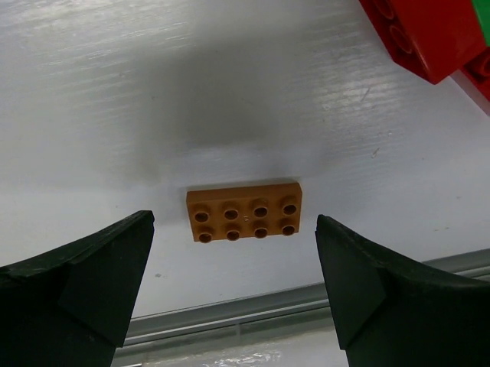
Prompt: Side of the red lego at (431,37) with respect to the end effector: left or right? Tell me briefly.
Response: Pretty sure it's right.

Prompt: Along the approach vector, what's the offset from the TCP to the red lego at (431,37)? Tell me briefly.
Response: Approximately 21 millimetres.

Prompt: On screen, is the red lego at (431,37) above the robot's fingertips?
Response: Yes.

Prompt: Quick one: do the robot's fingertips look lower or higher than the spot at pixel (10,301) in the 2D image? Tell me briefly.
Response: In the 2D image, the robot's fingertips appear higher than the spot at pixel (10,301).

